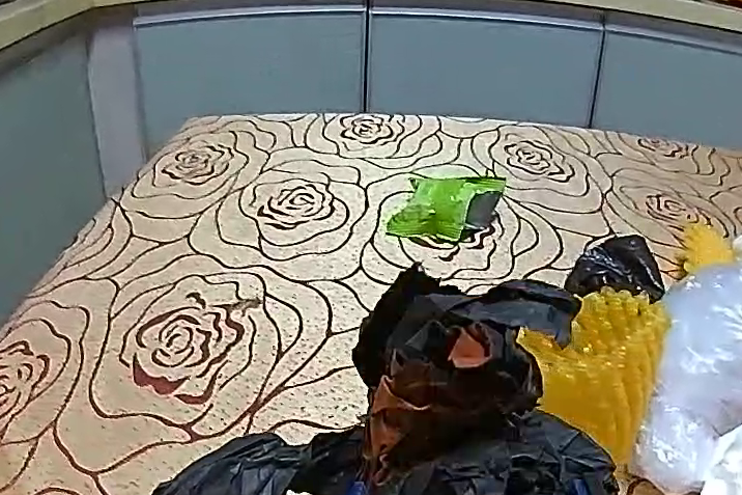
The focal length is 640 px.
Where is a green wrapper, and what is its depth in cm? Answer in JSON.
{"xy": [448, 203], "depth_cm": 36.3}
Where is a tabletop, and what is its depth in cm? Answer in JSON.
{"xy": [68, 376], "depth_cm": 25.3}
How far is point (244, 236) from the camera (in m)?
0.360
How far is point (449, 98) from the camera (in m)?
0.937
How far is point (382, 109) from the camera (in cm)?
93.5
